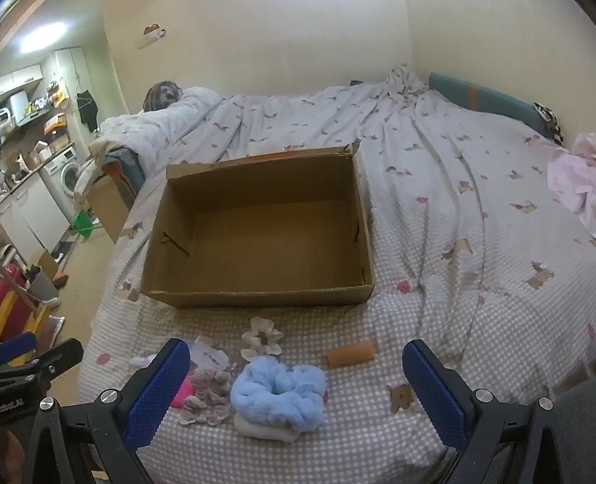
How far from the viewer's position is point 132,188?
2.029 feet

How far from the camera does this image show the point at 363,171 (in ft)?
1.816

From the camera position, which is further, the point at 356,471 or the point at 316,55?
the point at 316,55

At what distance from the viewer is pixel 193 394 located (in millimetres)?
240

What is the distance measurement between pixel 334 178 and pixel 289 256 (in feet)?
0.439

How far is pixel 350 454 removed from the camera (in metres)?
0.174

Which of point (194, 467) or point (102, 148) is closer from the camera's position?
point (194, 467)

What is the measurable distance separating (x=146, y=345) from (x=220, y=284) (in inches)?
5.90

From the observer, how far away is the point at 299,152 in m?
0.501

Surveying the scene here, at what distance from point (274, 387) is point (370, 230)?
0.943 ft

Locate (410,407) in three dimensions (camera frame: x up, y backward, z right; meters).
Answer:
(-0.164, -0.201, 0.116)

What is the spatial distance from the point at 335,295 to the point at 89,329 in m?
1.383

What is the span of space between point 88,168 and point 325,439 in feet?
3.842

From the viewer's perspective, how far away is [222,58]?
1.362 metres

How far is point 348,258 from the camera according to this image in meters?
0.366

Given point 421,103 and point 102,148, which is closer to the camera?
point 102,148

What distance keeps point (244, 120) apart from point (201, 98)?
0.381 m

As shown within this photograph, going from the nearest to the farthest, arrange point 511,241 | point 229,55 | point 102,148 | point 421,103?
1. point 511,241
2. point 102,148
3. point 421,103
4. point 229,55

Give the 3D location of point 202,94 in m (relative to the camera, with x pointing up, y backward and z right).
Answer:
(0.831, -1.180, -0.519)

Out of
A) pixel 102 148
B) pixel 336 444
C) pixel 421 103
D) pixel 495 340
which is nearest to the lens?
pixel 336 444

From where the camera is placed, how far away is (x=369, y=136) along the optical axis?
0.780 metres

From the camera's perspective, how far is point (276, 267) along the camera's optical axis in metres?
0.376

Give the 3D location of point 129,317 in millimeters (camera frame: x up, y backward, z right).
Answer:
(-117, -345, -280)
